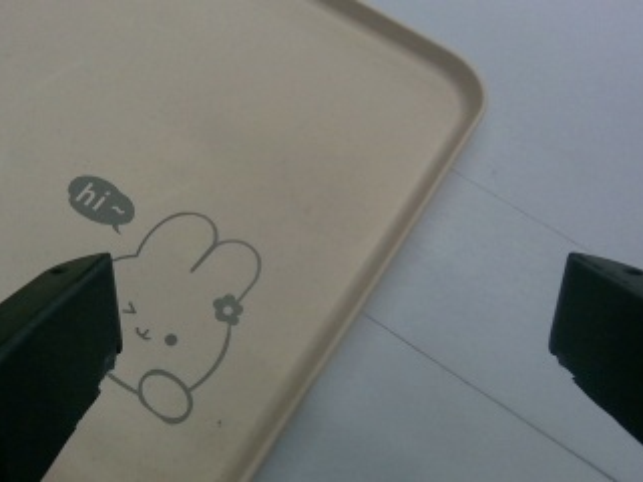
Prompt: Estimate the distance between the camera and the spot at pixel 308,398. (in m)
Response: Looks like 0.161 meters.

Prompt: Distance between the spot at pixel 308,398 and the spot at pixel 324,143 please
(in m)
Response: Roughly 0.119 meters.

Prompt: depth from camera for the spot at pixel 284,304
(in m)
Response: Around 0.176 meters.

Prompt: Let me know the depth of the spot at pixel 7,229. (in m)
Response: The camera is 0.167 meters from the spot at pixel 7,229.

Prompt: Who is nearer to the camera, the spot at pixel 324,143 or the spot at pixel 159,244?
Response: The spot at pixel 159,244 is nearer the lens.

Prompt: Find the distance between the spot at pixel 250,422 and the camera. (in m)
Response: Roughly 0.154 meters.

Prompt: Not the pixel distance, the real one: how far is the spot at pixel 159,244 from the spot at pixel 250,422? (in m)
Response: Approximately 0.079 meters.

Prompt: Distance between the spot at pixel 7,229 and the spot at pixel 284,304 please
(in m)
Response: Estimated: 0.116 meters.

